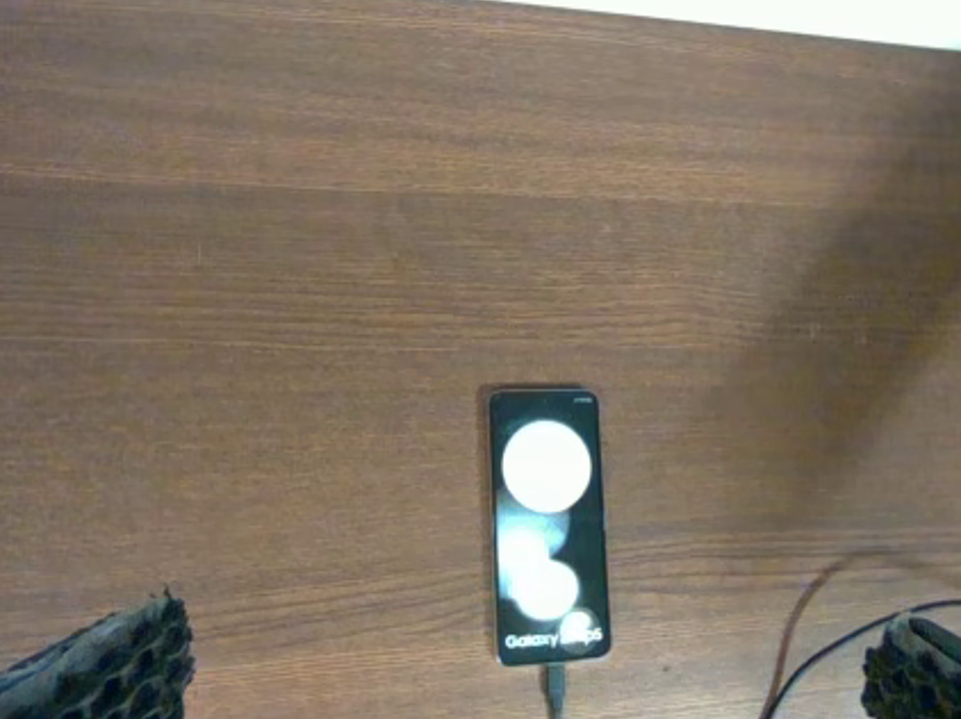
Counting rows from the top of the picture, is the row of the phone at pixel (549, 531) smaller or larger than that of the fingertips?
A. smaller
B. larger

A

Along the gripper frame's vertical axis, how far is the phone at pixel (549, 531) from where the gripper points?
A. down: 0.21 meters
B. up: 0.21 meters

A

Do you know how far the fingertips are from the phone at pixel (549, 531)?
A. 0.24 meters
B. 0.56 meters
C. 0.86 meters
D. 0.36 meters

D

